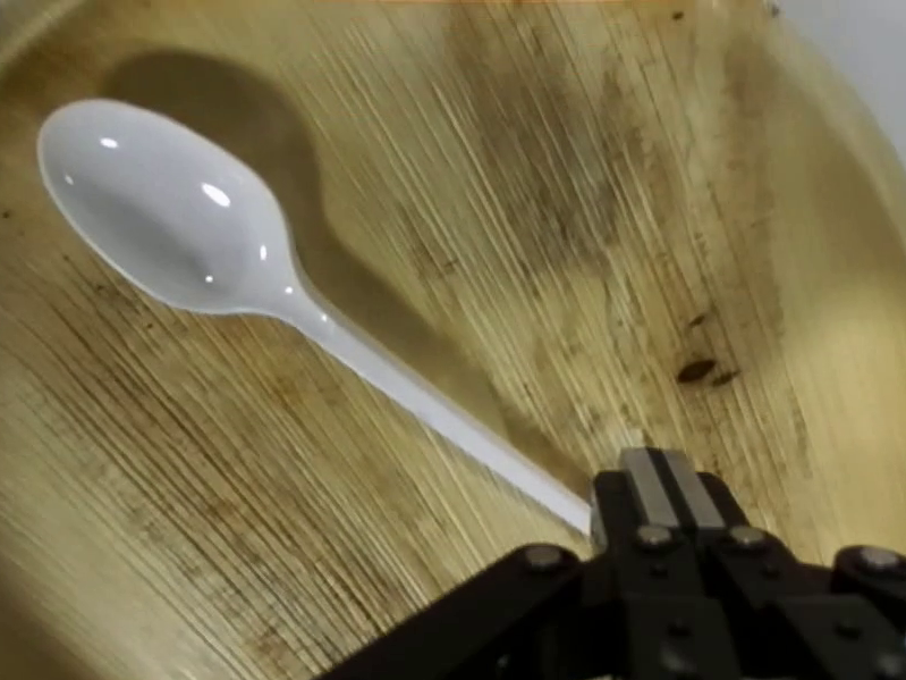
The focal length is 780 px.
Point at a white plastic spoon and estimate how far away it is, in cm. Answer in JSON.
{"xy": [168, 216], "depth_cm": 17.7}
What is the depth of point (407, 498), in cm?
20.1
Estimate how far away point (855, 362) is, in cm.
19.2
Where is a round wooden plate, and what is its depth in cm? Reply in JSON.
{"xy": [844, 375], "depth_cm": 19.3}
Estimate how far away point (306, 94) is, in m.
0.181
